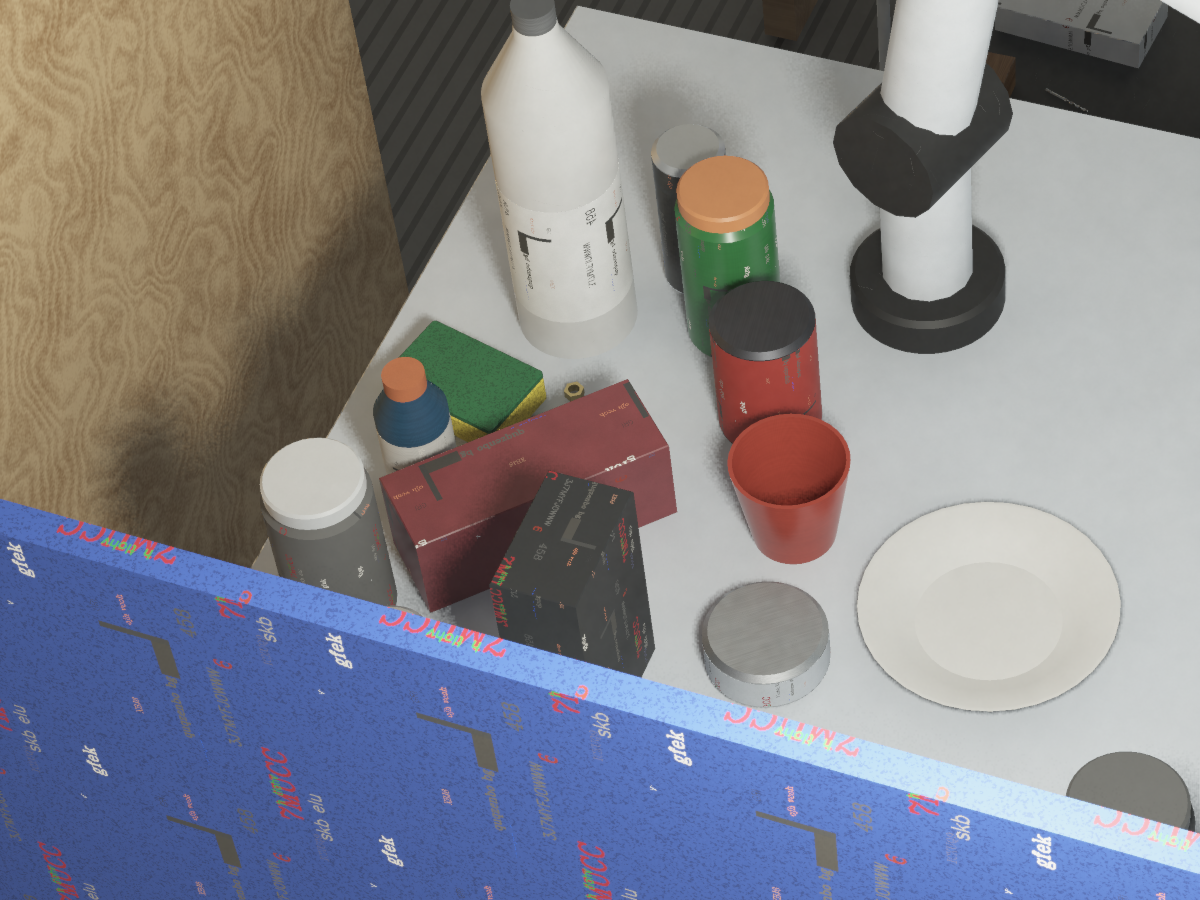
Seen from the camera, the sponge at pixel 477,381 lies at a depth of 2.43 m.
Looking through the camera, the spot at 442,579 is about 2.32 m away.
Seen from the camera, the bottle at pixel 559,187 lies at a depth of 2.34 m.
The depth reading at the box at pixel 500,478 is 2.31 m.
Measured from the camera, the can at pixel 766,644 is 2.25 m away.
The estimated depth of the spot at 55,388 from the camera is 2.52 m.
